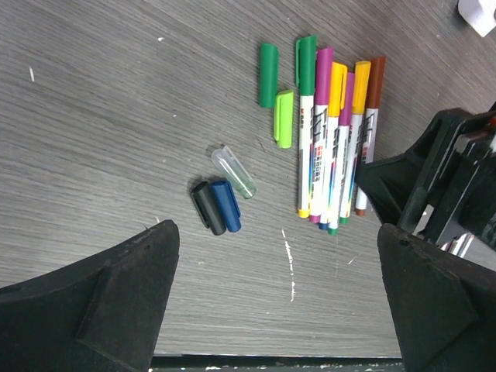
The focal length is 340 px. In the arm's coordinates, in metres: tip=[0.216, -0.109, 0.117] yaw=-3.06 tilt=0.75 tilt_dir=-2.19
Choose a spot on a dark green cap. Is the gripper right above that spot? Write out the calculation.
Dark green cap: pixel (306, 43)
Where the gripper would land: (202, 172)
Gap right in the picture ~ 0.076 m
Gap up in the picture ~ 0.086 m
Picture right, in the arm's axes = (cos(yaw), sin(yaw)) = (cos(-3.06), sin(-3.06)) = (-0.997, -0.082)
Picture up, in the arm's axes = (-sin(yaw), cos(yaw)) = (0.082, -0.997)
Move = gap right * picture right + gap up * picture up = 0.076 * (-0.997, -0.082) + 0.086 * (0.082, -0.997) = (-0.069, -0.092) m
New position = tip + move = (0.216, -0.109) + (-0.069, -0.092) = (0.147, -0.201) m
Length of the move = sqrt((-0.069)**2 + (-0.092)**2) = 0.115 m
Lined up (within 0.02 m)? 0.115 >= 0.02, so no
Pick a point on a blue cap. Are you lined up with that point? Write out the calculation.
Blue cap: pixel (222, 189)
Where the gripper would land: (202, 172)
Gap right in the picture ~ 0.010 m
Gap up in the picture ~ -0.012 m
Picture right, in the arm's axes = (cos(yaw), sin(yaw)) = (cos(-3.06), sin(-3.06)) = (-0.997, -0.082)
Picture up, in the arm's axes = (-sin(yaw), cos(yaw)) = (0.082, -0.997)
Move = gap right * picture right + gap up * picture up = 0.010 * (-0.997, -0.082) + (-0.012) * (0.082, -0.997) = (-0.011, 0.011) m
New position = tip + move = (0.216, -0.109) + (-0.011, 0.011) = (0.205, -0.098) m
Length of the move = sqrt((-0.011)**2 + 0.011**2) = 0.016 m
Lined up (within 0.02 m)? 0.016 < 0.02, so yes
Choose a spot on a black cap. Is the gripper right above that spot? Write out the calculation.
Black cap: pixel (204, 199)
Where the gripper would land: (202, 172)
Gap right in the picture ~ -0.002 m
Gap up in the picture ~ -0.017 m
Picture right, in the arm's axes = (cos(yaw), sin(yaw)) = (cos(-3.06), sin(-3.06)) = (-0.997, -0.082)
Picture up, in the arm's axes = (-sin(yaw), cos(yaw)) = (0.082, -0.997)
Move = gap right * picture right + gap up * picture up = -0.002 * (-0.997, -0.082) + (-0.017) * (0.082, -0.997) = (0.001, 0.017) m
New position = tip + move = (0.216, -0.109) + (0.001, 0.017) = (0.217, -0.092) m
Length of the move = sqrt(0.001**2 + 0.017**2) = 0.017 m
Lined up (within 0.02 m)? 0.017 < 0.02, so yes
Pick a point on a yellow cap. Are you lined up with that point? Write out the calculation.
Yellow cap: pixel (363, 65)
Where the gripper would land: (202, 172)
Gap right in the picture ~ 0.130 m
Gap up in the picture ~ 0.072 m
Picture right, in the arm's axes = (cos(yaw), sin(yaw)) = (cos(-3.06), sin(-3.06)) = (-0.997, -0.082)
Picture up, in the arm's axes = (-sin(yaw), cos(yaw)) = (0.082, -0.997)
Move = gap right * picture right + gap up * picture up = 0.130 * (-0.997, -0.082) + 0.072 * (0.082, -0.997) = (-0.124, -0.082) m
New position = tip + move = (0.216, -0.109) + (-0.124, -0.082) = (0.092, -0.191) m
Length of the move = sqrt((-0.124)**2 + (-0.082)**2) = 0.149 m
Lined up (within 0.02 m)? 0.149 >= 0.02, so no
